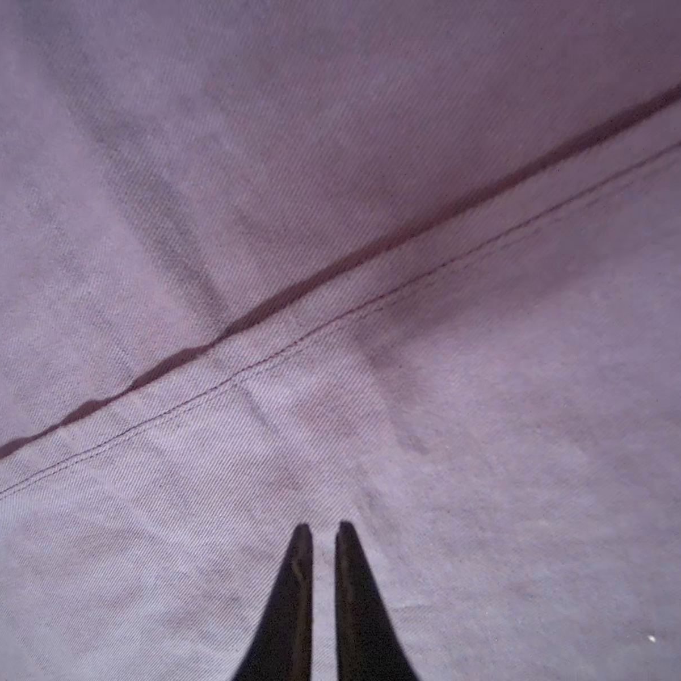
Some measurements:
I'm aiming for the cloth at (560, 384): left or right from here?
Right, I think.

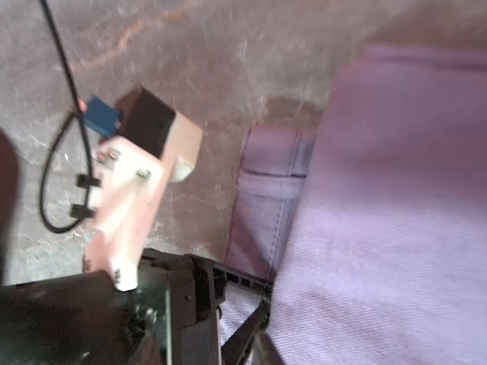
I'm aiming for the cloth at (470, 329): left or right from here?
Right, I think.

